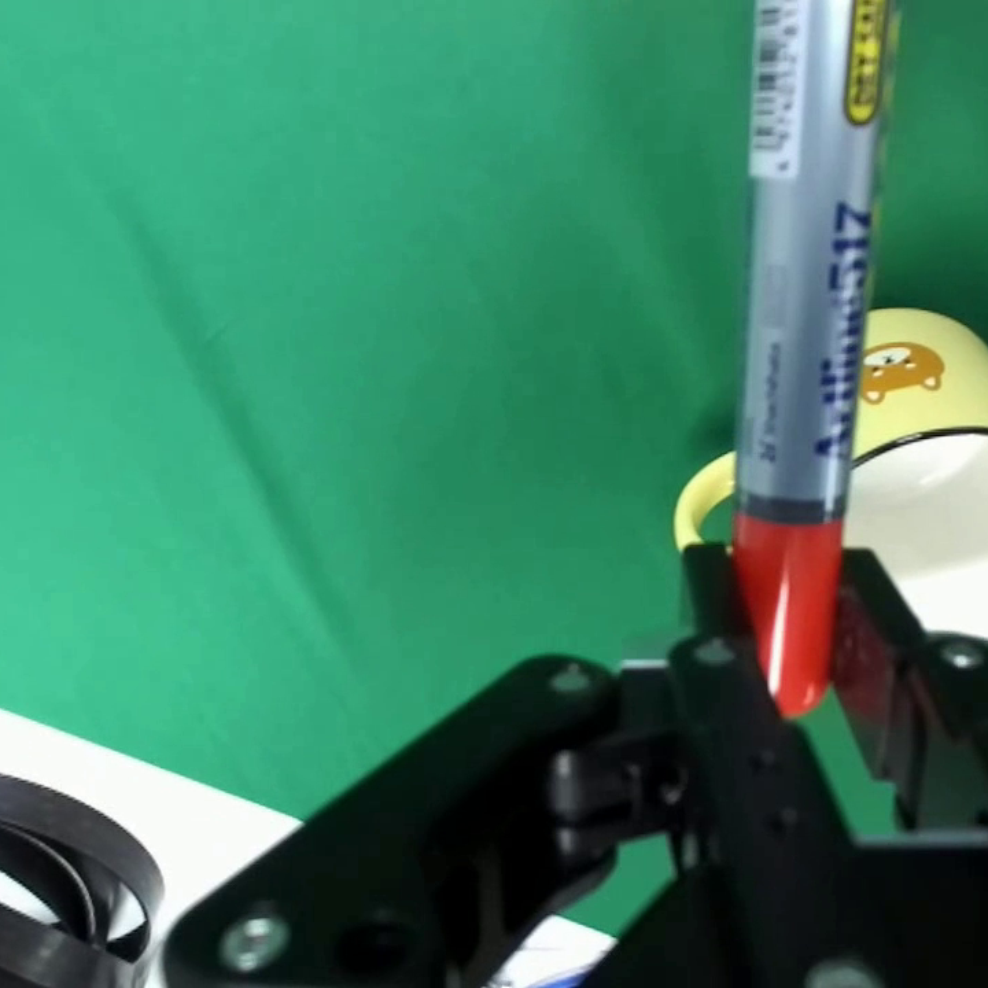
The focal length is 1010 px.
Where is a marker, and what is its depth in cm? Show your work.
Pixel: (807, 343)
Edge pixels: (744, 353), (863, 359)
Size in the image = √((863 - 744)² + (359 - 353)²) = 119 px
True size ≈ 1.6 cm
Depth = focal length · true size / size in the image = 1010 · 1.6 / 119 = 13.6 cm
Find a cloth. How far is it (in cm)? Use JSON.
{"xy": [382, 331], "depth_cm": 34.8}
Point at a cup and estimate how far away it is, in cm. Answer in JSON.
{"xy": [958, 480], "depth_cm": 36.6}
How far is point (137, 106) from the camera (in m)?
0.301
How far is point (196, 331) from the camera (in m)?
0.348
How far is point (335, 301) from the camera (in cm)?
34.1
